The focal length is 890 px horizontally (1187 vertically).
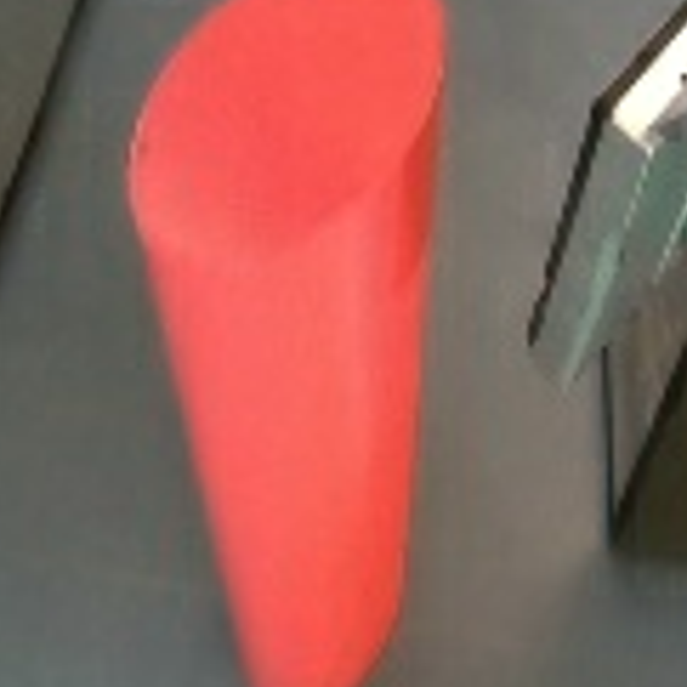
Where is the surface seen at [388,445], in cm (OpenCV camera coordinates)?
(0.8, 1.4, 16.6)

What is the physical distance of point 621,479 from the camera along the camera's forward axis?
10.29 inches

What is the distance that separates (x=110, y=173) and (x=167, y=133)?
20.9 centimetres

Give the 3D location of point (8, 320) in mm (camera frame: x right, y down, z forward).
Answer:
(-112, -6, 293)

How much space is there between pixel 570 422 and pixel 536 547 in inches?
1.33

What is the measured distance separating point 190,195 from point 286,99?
0.018 metres

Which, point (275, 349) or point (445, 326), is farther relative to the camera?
point (445, 326)

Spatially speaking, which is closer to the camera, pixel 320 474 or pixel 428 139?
pixel 428 139

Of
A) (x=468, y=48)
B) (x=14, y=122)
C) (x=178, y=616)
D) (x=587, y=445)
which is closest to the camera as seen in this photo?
(x=178, y=616)

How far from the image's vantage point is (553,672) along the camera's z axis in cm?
24.4

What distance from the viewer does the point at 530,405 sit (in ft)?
0.913

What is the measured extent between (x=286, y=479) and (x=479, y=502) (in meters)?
0.126

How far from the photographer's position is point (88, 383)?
0.284 m

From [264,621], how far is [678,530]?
0.117 metres

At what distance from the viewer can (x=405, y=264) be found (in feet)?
0.445

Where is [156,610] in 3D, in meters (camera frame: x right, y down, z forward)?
(-0.053, 0.057, 0.252)

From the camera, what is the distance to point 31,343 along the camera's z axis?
0.290 m

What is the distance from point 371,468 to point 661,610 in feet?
0.411

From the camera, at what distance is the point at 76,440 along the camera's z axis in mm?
275

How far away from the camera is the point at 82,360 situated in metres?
0.287

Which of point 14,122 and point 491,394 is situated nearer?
point 491,394

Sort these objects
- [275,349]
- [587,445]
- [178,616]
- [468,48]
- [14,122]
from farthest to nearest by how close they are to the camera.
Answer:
[468,48] > [14,122] > [587,445] > [178,616] > [275,349]

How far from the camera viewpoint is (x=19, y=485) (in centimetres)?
26.8
